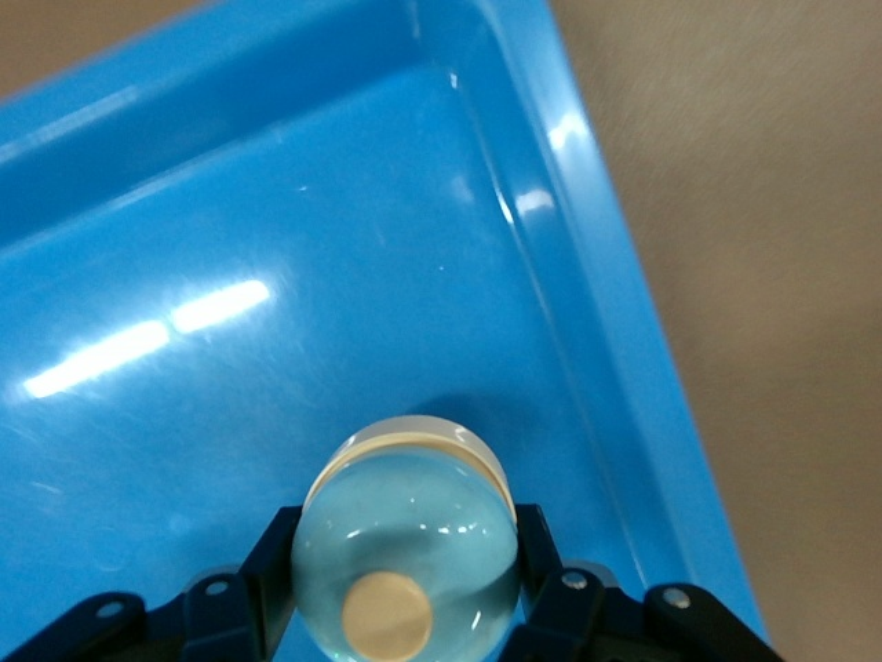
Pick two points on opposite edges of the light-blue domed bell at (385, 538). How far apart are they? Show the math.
Physical span ≈ 5.4 cm
Endpoints: (294, 538), (517, 538)
Apparent span = 517 − 294 = 223 px
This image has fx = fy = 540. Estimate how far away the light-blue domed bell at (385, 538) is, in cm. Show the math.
Depth = focal length × physical span ÷ apparent span = 540 × 5.4 ÷ 223 = 13.1 cm
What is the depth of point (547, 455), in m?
0.171
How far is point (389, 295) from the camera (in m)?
0.169
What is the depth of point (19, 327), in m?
0.180
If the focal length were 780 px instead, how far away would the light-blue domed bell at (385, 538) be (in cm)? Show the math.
Depth = focal length × physical span ÷ apparent span = 780 × 5.4 ÷ 223 = 18.9 cm
